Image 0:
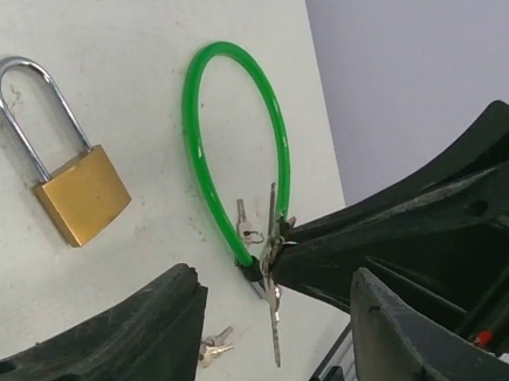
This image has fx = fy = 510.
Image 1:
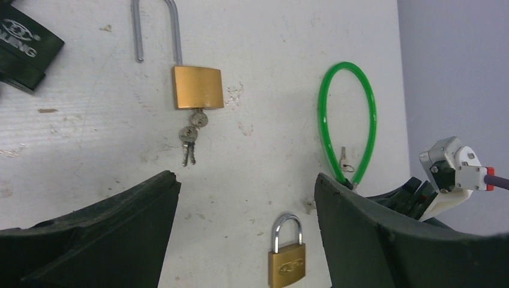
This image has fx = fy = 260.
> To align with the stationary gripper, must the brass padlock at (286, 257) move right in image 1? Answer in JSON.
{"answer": false}
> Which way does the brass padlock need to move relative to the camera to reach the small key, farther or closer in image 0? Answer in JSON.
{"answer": "farther"}
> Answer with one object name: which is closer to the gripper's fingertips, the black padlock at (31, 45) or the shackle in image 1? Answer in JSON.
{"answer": "black padlock"}
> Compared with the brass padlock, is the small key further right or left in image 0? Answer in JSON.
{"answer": "right"}
